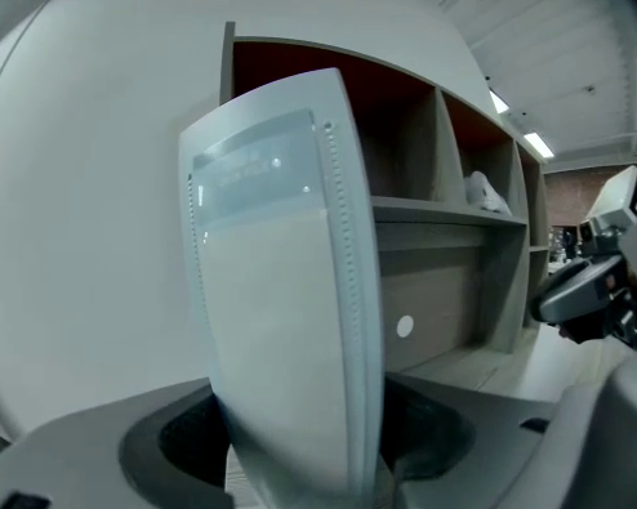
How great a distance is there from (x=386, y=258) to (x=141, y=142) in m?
0.50

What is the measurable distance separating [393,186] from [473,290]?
0.38m

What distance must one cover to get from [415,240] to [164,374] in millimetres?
553

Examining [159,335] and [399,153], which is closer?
[159,335]

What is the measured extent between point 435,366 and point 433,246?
0.29 metres

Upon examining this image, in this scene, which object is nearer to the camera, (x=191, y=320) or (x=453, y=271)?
(x=191, y=320)

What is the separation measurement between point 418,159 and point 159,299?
1.676ft

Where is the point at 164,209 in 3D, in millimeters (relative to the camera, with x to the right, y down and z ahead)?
(-244, -81, 258)

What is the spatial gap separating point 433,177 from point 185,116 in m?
0.43

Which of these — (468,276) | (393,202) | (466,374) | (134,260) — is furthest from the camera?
(468,276)

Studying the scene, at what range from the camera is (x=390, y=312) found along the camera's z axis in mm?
382

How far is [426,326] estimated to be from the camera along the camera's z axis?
419 millimetres

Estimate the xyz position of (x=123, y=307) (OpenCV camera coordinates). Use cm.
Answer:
(-33.6, 8.2, 23.2)

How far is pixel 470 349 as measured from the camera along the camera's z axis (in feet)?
1.44

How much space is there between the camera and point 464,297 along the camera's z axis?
464 millimetres

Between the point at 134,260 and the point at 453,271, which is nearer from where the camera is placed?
the point at 134,260

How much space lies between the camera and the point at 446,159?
273 millimetres

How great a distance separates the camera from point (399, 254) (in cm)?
38.4

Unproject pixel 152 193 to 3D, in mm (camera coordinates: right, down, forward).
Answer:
(-265, -109, 251)

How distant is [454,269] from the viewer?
44.5 cm

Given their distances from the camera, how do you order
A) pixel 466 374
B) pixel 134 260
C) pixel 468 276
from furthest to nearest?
pixel 468 276 > pixel 466 374 > pixel 134 260

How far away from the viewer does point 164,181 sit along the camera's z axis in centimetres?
25.7

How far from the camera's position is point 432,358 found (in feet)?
1.41
